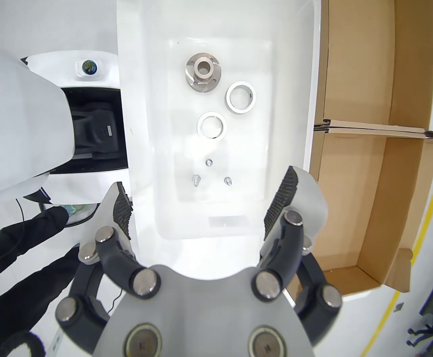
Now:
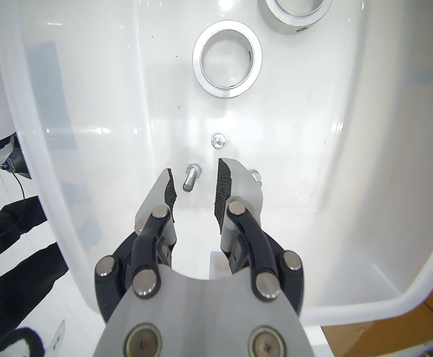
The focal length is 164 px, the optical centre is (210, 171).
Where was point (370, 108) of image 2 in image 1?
[280, 144]
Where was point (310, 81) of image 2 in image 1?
[249, 134]
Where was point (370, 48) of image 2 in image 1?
[276, 118]
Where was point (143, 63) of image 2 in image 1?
[172, 127]
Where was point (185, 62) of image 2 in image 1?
[193, 127]
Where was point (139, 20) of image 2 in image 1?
[171, 108]
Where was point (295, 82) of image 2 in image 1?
[243, 135]
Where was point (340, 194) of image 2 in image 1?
[274, 188]
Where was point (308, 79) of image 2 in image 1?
[249, 133]
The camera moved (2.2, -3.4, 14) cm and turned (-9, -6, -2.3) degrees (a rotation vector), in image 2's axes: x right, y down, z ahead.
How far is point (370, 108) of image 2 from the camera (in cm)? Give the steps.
In image 1: (280, 144)
Lens distortion: too large to triangulate
Estimated depth ≈ 12.9 cm
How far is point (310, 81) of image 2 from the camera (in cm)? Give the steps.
In image 1: (249, 134)
Lens distortion: too large to triangulate
Estimated depth ≈ 12.6 cm
